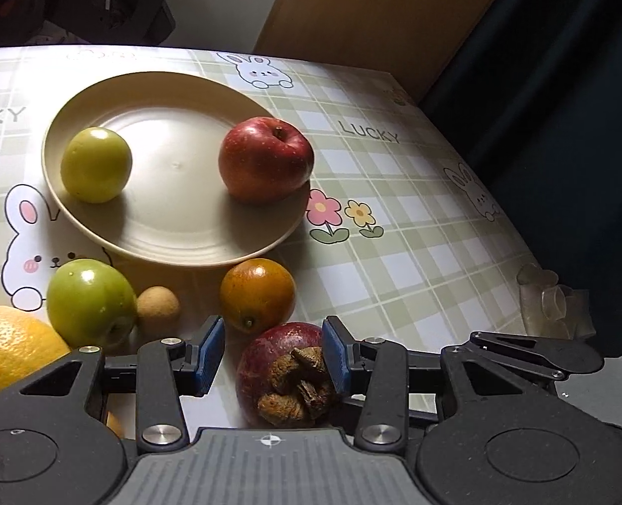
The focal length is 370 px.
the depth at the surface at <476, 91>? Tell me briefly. The surface at <476, 91> appears at a camera distance of 553 millimeters.
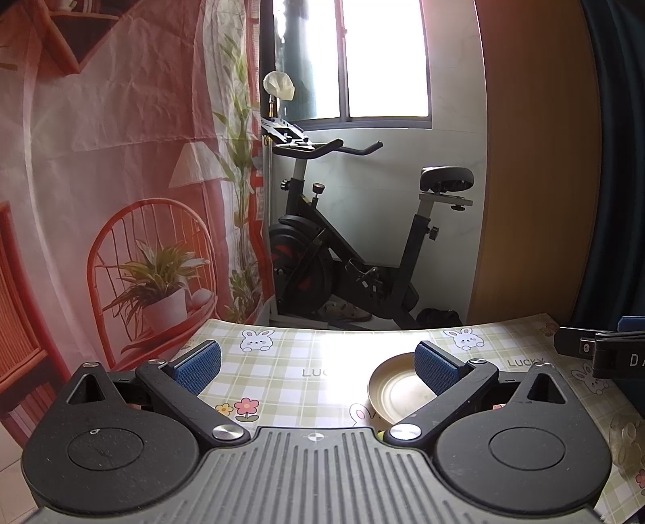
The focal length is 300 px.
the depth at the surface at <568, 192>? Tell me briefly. The surface at <568, 192> appears at a camera distance of 514 millimeters.
